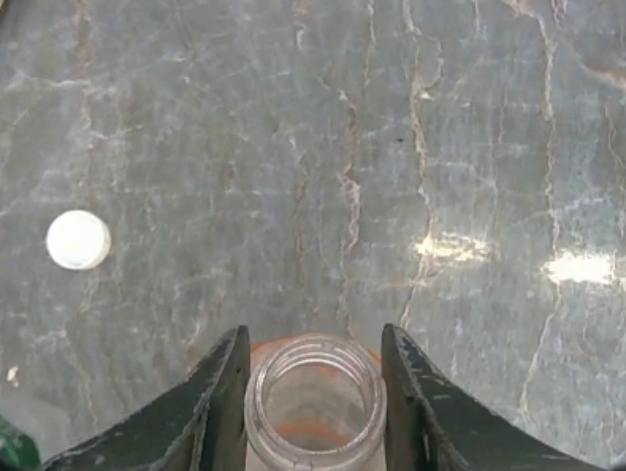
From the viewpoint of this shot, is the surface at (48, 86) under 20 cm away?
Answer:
No
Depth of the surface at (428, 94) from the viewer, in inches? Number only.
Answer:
13.6
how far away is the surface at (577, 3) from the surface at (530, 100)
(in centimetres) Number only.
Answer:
6.2
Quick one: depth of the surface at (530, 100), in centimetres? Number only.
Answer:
34.0
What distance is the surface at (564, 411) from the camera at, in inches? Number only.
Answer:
12.4
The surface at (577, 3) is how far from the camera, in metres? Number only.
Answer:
0.345
